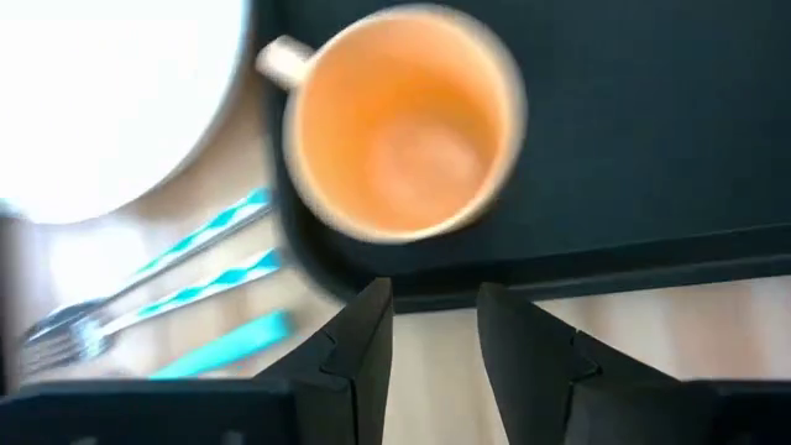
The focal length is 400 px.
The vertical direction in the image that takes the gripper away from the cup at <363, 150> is down.
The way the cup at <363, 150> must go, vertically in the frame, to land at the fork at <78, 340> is down.
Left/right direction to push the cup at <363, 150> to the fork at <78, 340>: left.
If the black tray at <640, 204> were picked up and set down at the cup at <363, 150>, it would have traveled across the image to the left.
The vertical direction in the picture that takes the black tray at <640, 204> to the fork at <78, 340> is down.
